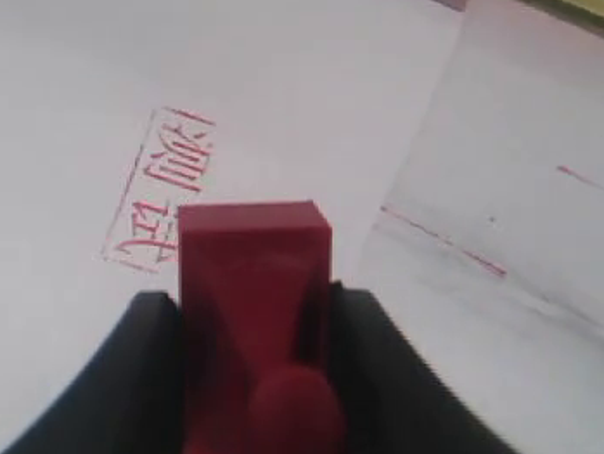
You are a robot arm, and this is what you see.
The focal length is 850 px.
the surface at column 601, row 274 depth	0.231 metres.
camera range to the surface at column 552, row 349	0.235 metres.
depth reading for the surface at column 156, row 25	0.195 metres.
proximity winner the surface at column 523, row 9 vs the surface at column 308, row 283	The surface at column 308, row 283.
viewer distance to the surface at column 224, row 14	0.196 metres.
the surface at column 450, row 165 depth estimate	0.216 metres.
